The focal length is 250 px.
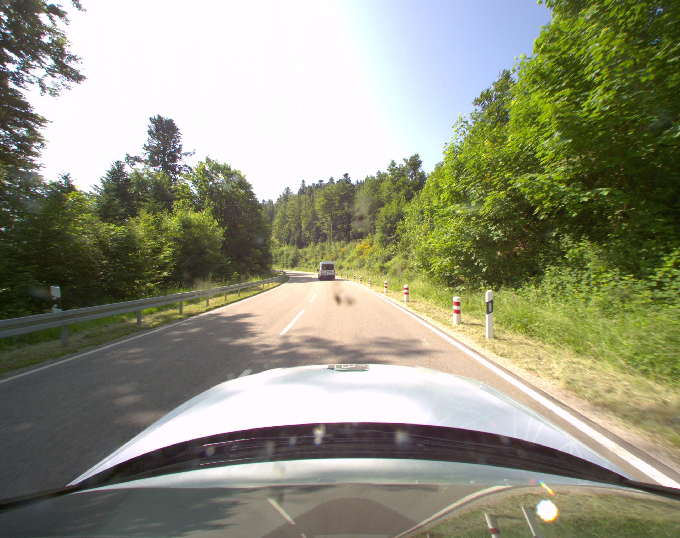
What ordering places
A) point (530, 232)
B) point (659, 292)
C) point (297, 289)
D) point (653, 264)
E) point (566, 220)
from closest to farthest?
point (659, 292)
point (653, 264)
point (566, 220)
point (530, 232)
point (297, 289)

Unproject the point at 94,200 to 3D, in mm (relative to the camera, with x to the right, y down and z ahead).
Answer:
(-13442, -3546, 13679)

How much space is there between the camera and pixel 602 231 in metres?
6.94

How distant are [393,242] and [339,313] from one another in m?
31.0

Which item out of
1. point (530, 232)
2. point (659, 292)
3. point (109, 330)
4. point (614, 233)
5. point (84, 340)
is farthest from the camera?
point (530, 232)

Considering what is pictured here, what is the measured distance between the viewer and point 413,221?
29691 mm

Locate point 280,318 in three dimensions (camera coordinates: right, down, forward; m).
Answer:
(-2.04, 1.58, 8.02)

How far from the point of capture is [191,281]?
20755mm

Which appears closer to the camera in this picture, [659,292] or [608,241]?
[659,292]

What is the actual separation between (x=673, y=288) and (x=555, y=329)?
2.03 metres

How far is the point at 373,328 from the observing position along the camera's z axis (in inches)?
255

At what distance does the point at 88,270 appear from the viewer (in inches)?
418

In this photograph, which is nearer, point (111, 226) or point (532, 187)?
point (532, 187)

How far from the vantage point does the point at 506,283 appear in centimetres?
902

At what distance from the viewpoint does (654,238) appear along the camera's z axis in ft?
19.5

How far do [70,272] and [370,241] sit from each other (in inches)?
2595

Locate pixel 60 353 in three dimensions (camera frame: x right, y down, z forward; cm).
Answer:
(-564, 167, 504)

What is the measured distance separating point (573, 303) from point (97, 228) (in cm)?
1788

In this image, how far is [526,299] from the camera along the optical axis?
768 cm

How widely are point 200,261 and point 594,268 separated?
2287 cm

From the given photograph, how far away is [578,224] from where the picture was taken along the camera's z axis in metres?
7.79

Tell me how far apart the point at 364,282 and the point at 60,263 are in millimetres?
22065

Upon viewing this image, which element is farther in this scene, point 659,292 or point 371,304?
point 371,304
